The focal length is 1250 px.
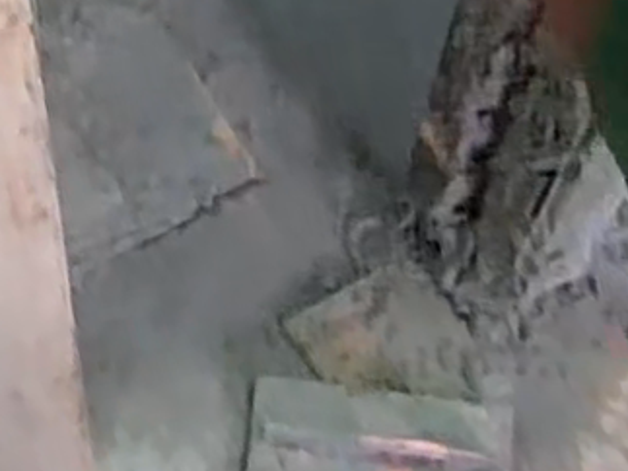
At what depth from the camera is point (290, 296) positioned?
1.886m

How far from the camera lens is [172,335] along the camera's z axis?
184.1 centimetres

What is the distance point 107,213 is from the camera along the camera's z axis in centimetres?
189.8

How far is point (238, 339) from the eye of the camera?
185.9cm

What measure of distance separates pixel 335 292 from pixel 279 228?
0.439ft

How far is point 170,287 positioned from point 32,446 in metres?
0.687

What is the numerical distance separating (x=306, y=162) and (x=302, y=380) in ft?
1.186

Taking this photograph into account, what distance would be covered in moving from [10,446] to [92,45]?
932 mm

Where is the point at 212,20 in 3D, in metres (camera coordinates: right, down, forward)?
(-0.176, -0.378, 2.200)

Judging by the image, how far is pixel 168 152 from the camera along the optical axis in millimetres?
1952

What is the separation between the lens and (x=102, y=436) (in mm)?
1756

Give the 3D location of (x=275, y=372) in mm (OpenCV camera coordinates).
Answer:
(-57, 199, 1842)

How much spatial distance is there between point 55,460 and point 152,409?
0.497m

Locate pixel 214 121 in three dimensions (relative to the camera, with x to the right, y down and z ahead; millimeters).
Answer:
(-157, -181, 1996)

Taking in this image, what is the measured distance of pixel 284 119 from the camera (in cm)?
201.6

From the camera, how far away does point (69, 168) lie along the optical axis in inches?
75.28

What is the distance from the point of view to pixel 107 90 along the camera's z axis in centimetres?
194.9
